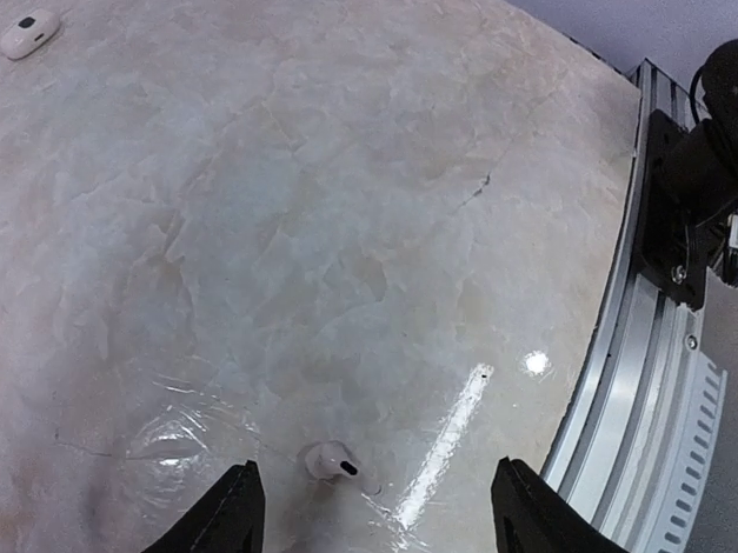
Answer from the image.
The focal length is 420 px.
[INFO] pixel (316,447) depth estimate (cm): 16.4
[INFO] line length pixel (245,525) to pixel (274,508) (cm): 8.2
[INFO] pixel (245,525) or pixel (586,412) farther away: pixel (586,412)
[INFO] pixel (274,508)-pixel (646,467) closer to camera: pixel (274,508)
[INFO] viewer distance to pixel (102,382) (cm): 15.6
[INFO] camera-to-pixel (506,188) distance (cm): 23.6
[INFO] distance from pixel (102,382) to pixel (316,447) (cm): 10.0
